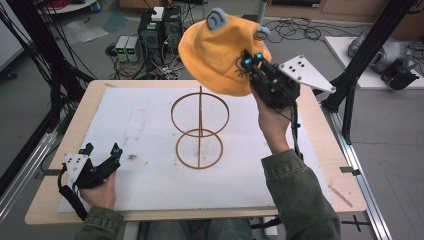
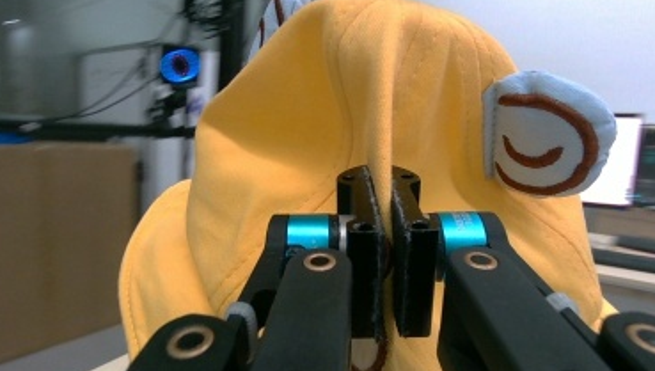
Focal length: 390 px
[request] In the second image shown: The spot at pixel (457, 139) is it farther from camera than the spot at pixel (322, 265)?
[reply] yes
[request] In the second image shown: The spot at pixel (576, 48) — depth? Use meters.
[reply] 2.06
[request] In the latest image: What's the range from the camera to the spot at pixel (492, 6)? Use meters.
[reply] 2.20
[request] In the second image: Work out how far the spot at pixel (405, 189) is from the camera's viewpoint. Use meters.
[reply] 0.10
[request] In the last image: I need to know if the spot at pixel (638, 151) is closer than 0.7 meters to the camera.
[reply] no
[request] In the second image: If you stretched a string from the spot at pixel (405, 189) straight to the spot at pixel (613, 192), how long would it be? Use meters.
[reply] 1.72
